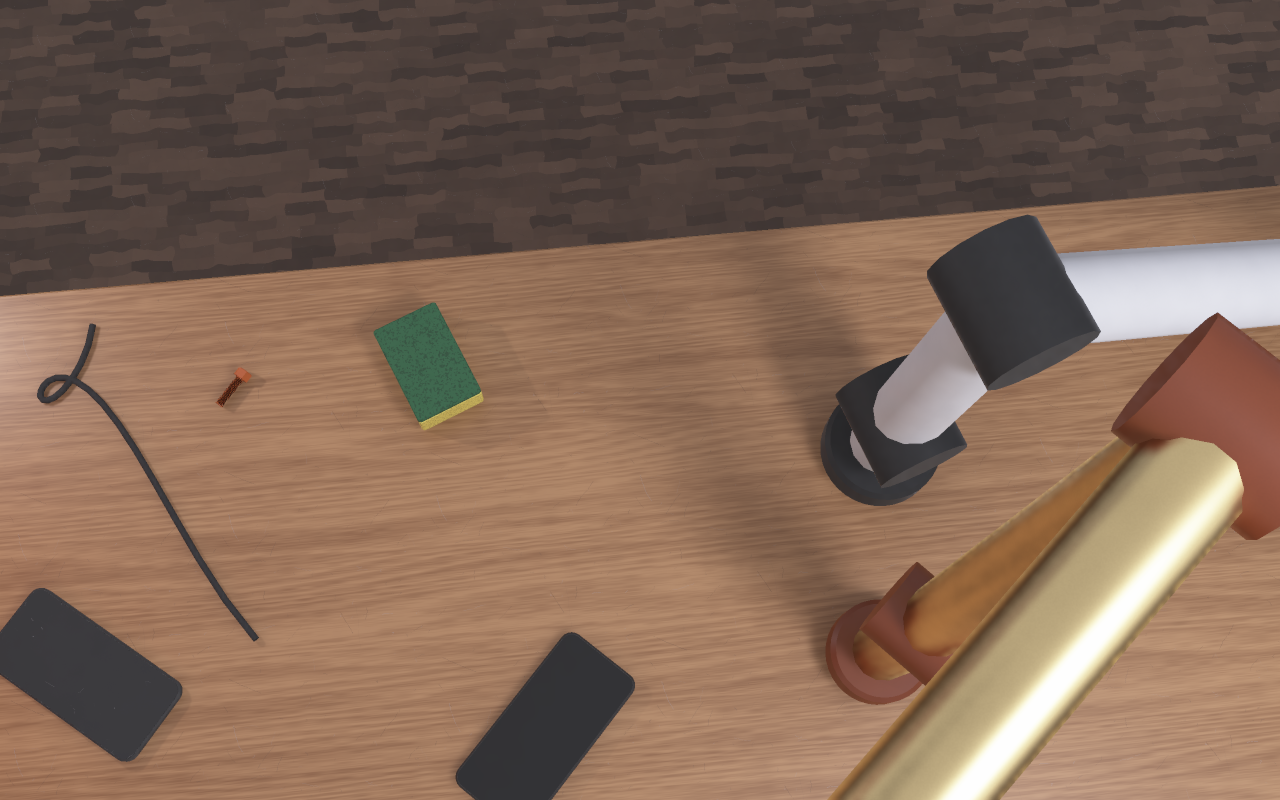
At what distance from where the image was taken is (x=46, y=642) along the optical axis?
44.66 inches

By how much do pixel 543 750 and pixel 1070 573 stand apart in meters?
0.675

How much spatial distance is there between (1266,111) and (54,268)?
196.6 cm

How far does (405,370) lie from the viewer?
3.868 ft

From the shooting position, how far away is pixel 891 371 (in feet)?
3.535

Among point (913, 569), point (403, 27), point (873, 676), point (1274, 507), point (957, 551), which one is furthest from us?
point (403, 27)

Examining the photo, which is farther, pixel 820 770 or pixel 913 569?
pixel 820 770

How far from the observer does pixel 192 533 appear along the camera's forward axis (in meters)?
1.170

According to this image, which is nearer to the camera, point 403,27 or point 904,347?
point 904,347

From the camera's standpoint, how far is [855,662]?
1118 millimetres

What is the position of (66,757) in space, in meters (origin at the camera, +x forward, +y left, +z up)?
(1.118, 0.469, -0.292)

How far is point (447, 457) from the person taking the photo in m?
1.194

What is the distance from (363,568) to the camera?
1.166 metres

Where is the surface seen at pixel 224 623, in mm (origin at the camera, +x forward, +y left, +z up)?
(1150, 349, -188)

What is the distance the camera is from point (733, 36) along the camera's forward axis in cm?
226.9

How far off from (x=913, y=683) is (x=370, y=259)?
129.8 centimetres

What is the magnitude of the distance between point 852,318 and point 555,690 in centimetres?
42.2
